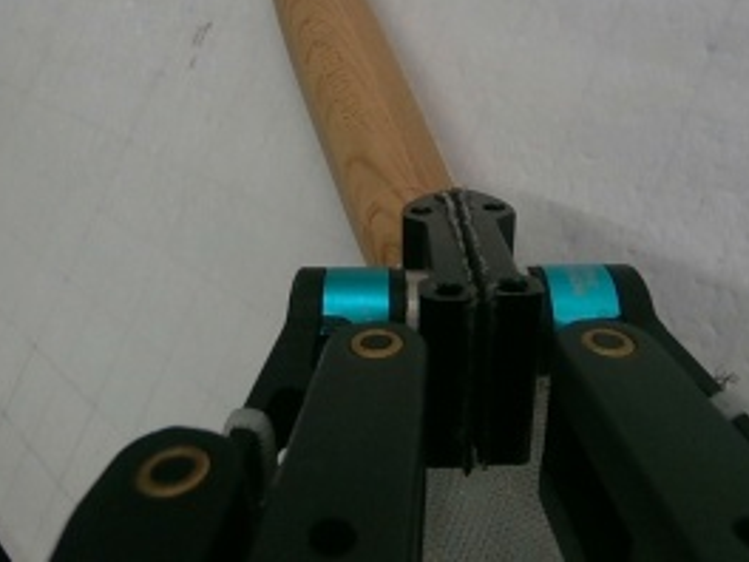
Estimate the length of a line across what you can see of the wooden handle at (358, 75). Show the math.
Physical span ≈ 2.2 cm
Endpoints: (306, 96), (395, 61)
Span in the image = √((395 - 306)² + (96 - 61)²) = 96 px
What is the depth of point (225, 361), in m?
0.153
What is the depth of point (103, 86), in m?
0.215
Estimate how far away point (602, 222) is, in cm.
11.4
